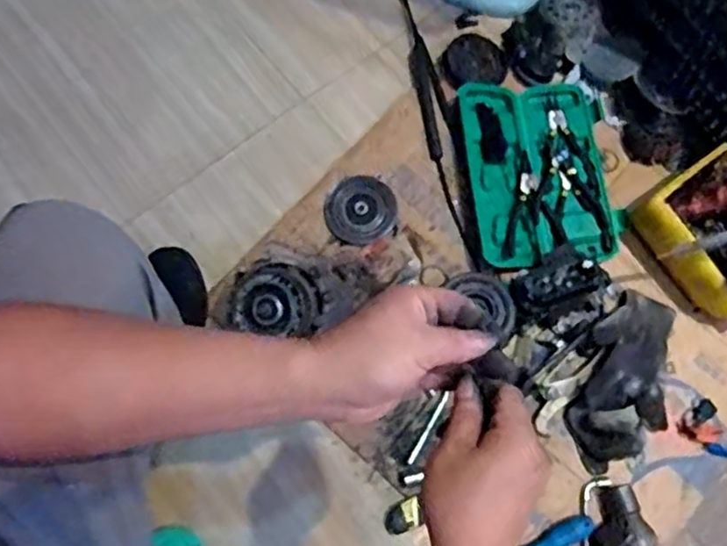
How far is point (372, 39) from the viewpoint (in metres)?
1.084

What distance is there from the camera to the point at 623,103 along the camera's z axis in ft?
3.417

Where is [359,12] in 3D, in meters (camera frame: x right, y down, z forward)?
(-0.007, -0.425, 1.105)

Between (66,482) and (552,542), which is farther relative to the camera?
(552,542)

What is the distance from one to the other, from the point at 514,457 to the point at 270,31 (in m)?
0.896

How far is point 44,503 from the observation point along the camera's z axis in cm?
49.1

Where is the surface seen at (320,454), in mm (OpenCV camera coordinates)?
(-57, 244, 914)

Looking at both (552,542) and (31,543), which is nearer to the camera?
(31,543)

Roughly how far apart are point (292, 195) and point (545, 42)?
0.465 meters

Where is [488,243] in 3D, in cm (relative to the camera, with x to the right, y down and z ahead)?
(18.3, -4.3, 97.8)

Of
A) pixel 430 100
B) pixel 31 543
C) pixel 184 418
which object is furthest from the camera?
pixel 430 100

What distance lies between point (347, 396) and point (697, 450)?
0.698 metres

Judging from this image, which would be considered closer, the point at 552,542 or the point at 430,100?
the point at 552,542

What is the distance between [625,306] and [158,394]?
714mm

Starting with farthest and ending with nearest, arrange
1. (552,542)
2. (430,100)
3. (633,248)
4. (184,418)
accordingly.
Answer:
(430,100) > (633,248) > (552,542) > (184,418)

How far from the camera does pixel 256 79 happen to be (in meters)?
1.090

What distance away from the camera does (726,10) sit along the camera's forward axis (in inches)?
36.10

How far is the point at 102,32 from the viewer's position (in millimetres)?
1100

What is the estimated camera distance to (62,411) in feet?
1.304

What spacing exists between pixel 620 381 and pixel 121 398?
2.289ft

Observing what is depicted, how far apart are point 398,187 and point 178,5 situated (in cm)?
46.9

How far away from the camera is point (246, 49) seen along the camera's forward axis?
1.094 meters

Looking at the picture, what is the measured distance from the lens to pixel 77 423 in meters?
0.402
